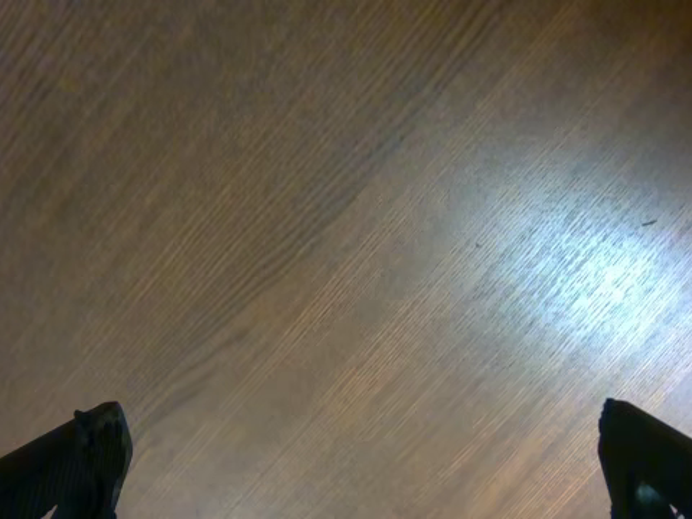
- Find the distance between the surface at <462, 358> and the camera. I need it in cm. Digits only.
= 32.6
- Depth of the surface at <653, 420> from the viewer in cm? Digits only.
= 7.8
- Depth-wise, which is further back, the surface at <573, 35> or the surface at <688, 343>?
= surface at <688, 343>
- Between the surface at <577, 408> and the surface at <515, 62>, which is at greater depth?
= surface at <577, 408>
